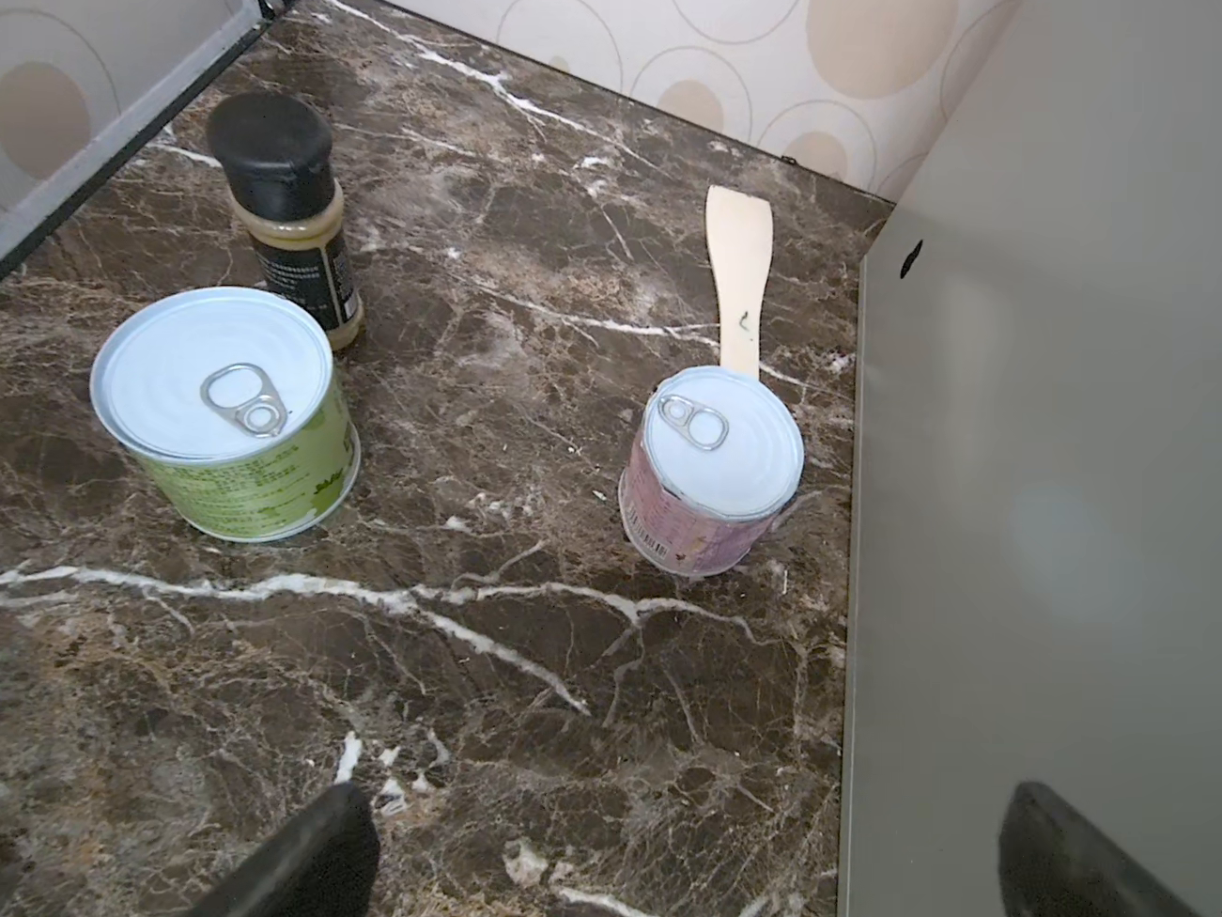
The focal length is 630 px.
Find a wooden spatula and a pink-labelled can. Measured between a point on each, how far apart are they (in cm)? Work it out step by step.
Wooden spatula: pixel (737, 216), depth ~ 45.1 cm
Pink-labelled can: pixel (706, 482), depth ~ 26.9 cm
Offset in the image plane ~ 17.5 cm
Depth offset = 45.1 - 26.9 = 18.2 cm
Distance = sqrt(offset in the image plane**2 + depth offset**2) = sqrt(17.5**2 + 18.2**2) = 25.2 cm
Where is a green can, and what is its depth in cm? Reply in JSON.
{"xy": [218, 400], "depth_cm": 22.9}
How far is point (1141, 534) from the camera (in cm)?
17.1
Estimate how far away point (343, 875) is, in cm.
8.7
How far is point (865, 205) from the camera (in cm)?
50.6
